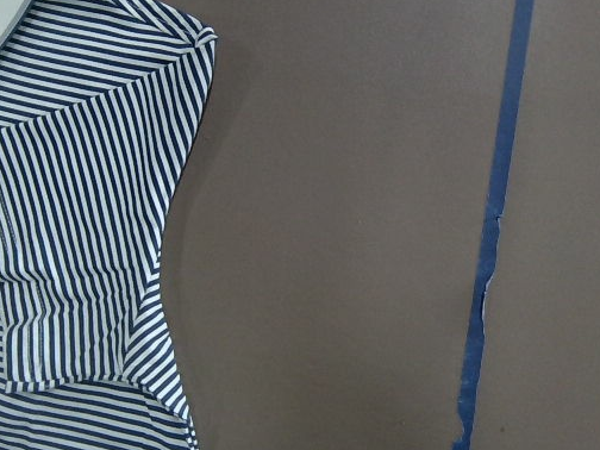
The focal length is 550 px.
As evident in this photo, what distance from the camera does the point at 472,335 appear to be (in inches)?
12.53

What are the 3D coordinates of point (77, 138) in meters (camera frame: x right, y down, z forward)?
(-0.141, -0.055, 0.346)

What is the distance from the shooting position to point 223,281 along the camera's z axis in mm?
336

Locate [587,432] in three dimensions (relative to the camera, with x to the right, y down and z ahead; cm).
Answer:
(16.1, 11.6, 31.0)

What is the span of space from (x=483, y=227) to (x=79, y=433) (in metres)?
0.272

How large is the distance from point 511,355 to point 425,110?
5.89 inches

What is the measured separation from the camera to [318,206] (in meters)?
0.330

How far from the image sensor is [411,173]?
325 mm

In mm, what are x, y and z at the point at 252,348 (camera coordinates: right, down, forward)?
(-28, 74, 332)

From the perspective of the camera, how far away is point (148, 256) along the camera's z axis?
332 millimetres

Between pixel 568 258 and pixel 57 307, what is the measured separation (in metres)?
0.307

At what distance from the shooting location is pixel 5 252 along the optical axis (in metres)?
0.342

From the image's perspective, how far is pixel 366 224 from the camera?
0.327 meters

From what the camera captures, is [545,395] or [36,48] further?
[36,48]

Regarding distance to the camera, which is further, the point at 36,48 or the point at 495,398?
the point at 36,48

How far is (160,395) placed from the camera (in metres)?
0.318

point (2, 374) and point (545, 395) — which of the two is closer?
point (545, 395)

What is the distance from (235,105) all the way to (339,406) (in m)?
0.192

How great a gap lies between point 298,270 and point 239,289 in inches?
1.48

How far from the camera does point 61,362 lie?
33.4 cm

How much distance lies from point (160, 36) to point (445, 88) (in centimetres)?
17.8
